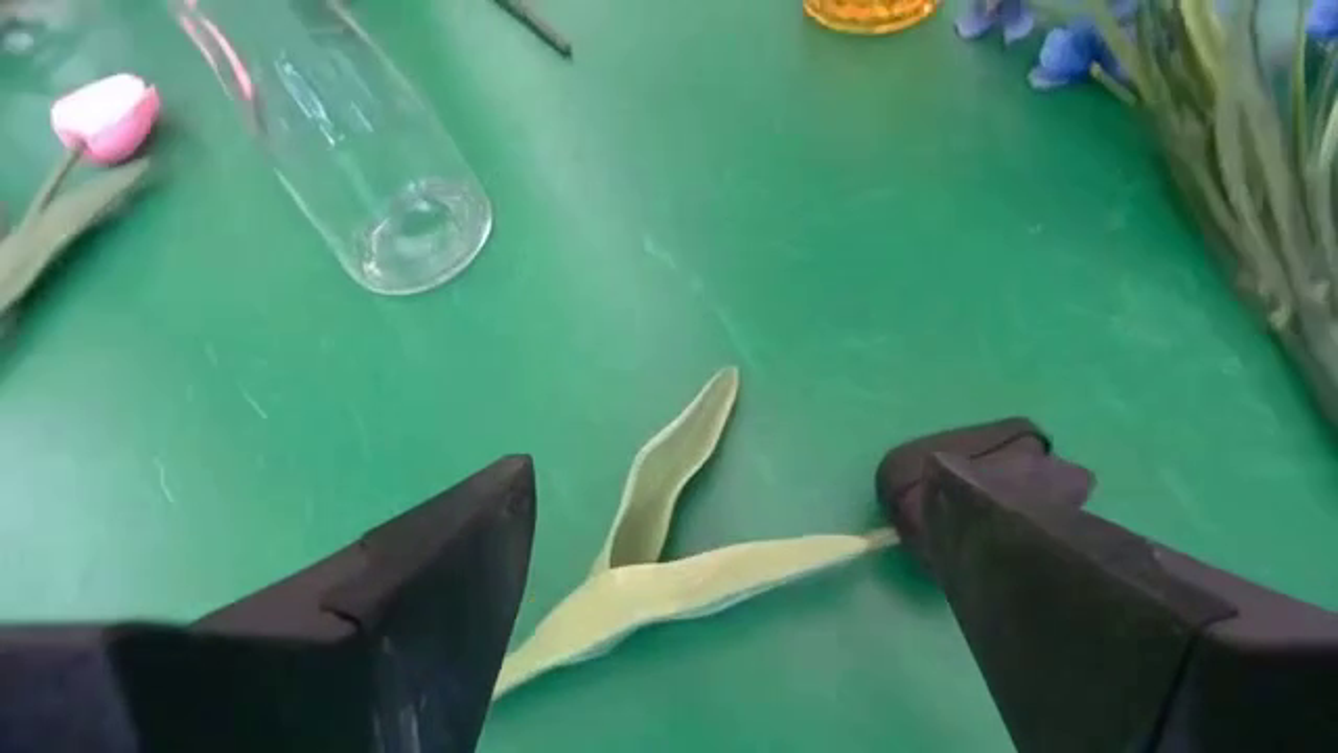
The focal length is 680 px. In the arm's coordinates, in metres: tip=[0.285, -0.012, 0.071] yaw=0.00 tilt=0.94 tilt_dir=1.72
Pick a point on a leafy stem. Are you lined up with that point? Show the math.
Leafy stem: pixel (670, 565)
Going straight down, the gripper lands at: (761, 578)
Error right in the picture ≈ -0.022 m
Error up in the picture ≈ 0.004 m
Picture right, in the arm's axes = (cos(yaw), sin(yaw)) = (cos(0.00), sin(0.00)) = (1.000, 0.000)
Picture up, in the arm's axes = (-sin(yaw), cos(yaw)) = (0.000, 1.000)
Move = error right × picture right + error up × picture up = -0.022 × (1.000, 0.000) + 0.004 × (0.000, 1.000) = (-0.022, 0.004) m
Target = tip + move = (0.285, -0.012) + (-0.022, 0.004) = (0.263, -0.008) m
Distance to move = √((-0.022)² + 0.004²) = 0.022 m
Lined up (within 0.02 m)? 0.022 ≥ 0.02, so no
